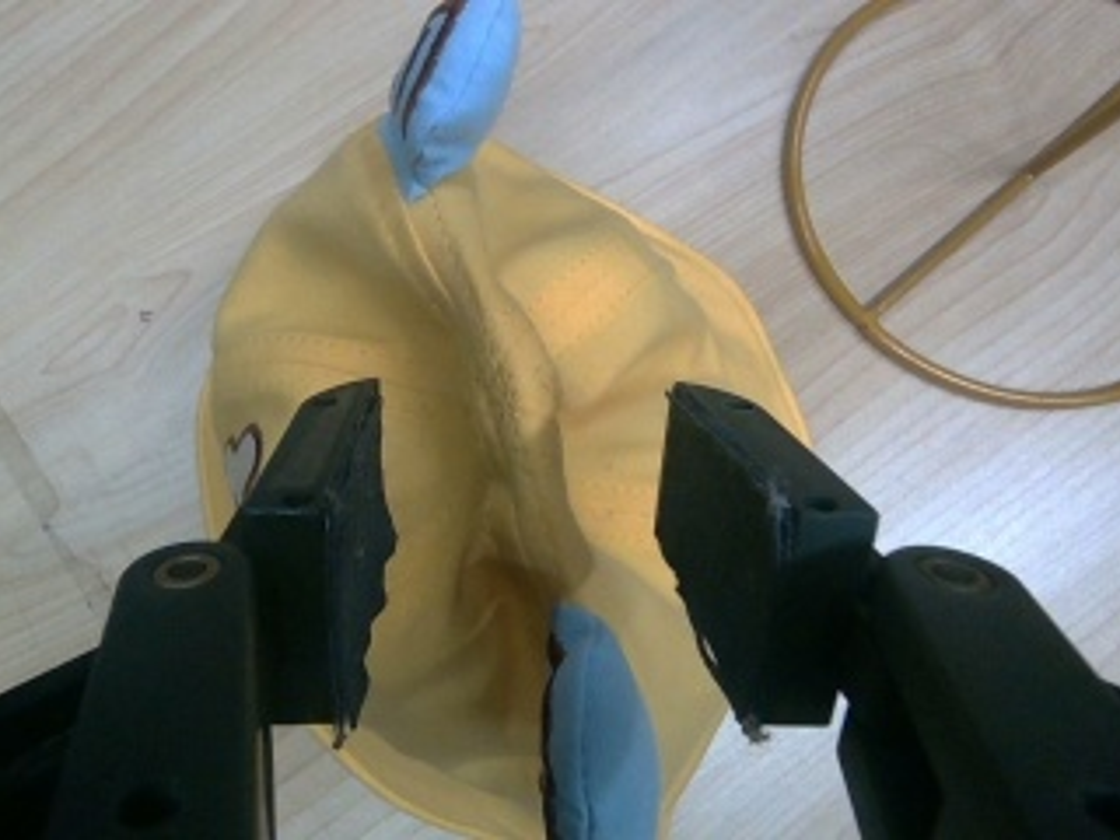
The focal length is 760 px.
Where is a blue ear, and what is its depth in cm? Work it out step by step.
Pixel: (453, 82)
Endpoints: (404, 71), (495, 116)
Size in pixels = √((495 − 404)² + (116 − 71)²) = 102 px
True size ≈ 1.8 cm
Distance = focal length × true size / size in pixels = 760 × 1.8 / 102 = 13.4 cm
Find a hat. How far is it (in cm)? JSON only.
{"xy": [453, 278], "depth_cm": 13.1}
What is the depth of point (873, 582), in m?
0.07
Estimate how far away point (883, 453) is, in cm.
24.7
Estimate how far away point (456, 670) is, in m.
0.14
